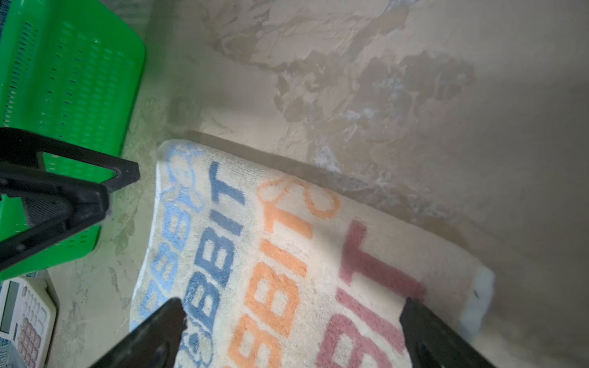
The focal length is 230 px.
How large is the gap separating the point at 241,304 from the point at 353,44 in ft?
0.636

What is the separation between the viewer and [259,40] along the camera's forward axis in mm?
198

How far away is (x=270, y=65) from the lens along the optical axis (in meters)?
0.189

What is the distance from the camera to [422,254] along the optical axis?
11.8cm

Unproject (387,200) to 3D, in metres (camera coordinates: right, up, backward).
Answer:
(0.054, -0.009, -0.133)

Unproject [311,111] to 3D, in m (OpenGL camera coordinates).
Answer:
(0.012, 0.050, -0.165)

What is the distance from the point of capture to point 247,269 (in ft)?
0.570

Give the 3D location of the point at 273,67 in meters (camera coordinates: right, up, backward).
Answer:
(-0.017, 0.090, -0.187)

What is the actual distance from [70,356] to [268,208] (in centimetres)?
42.9

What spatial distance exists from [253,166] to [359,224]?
9.2cm

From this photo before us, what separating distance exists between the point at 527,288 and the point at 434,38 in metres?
0.126

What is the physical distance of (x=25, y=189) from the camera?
3.76 inches

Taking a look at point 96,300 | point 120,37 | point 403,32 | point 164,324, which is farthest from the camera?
point 96,300

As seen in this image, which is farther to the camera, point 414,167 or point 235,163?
point 235,163

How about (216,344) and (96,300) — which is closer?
(216,344)

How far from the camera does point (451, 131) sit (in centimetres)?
12.0

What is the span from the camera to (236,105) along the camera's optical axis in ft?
0.672

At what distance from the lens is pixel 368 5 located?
151mm

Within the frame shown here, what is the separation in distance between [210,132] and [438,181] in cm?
19.2

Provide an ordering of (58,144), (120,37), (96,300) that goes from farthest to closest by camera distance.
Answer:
1. (96,300)
2. (120,37)
3. (58,144)

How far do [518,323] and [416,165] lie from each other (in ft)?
0.259

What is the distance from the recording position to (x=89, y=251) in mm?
321

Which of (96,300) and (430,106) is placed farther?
(96,300)
